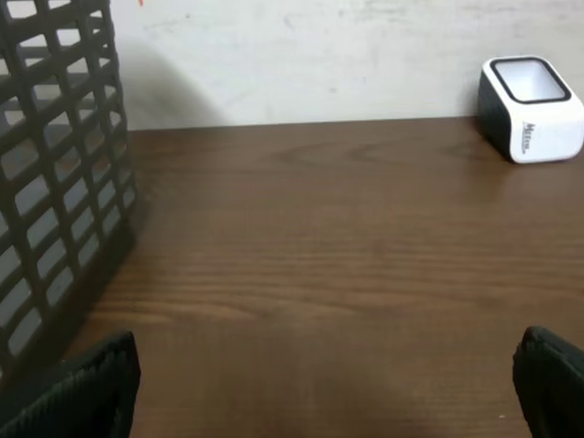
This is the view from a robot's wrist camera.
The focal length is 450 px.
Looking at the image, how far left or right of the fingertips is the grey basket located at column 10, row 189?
160 mm to the left
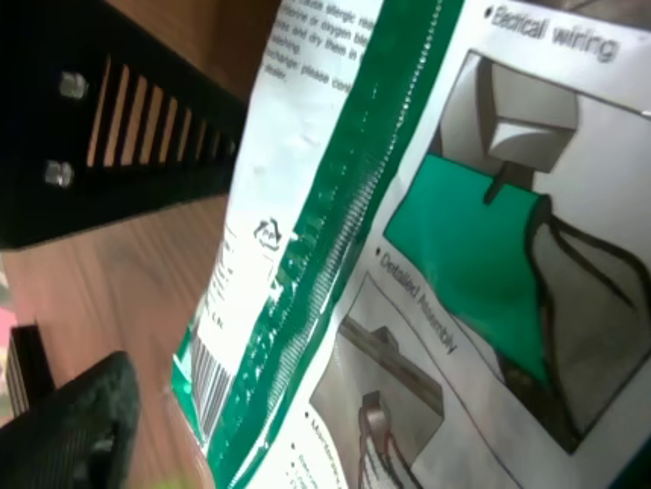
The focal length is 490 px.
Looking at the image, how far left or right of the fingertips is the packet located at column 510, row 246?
35 mm to the right
